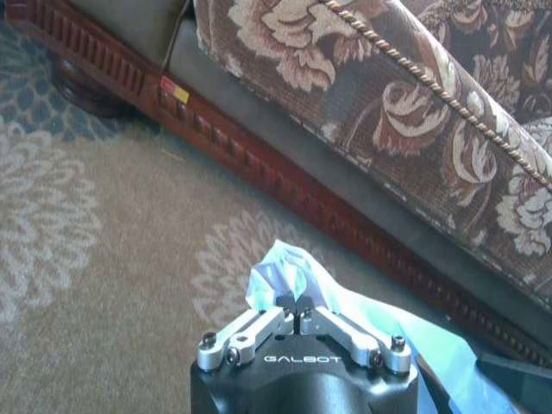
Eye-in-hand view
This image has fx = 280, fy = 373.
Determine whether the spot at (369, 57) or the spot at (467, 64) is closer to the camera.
the spot at (369, 57)

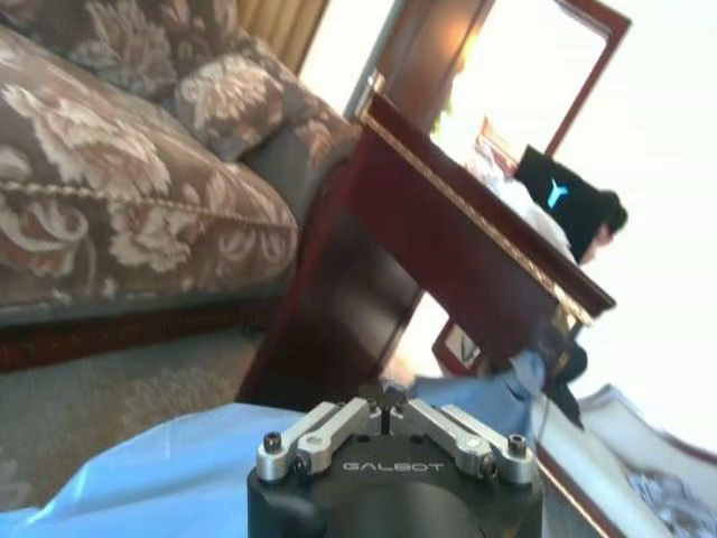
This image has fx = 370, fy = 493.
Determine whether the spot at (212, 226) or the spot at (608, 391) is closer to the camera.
the spot at (212, 226)

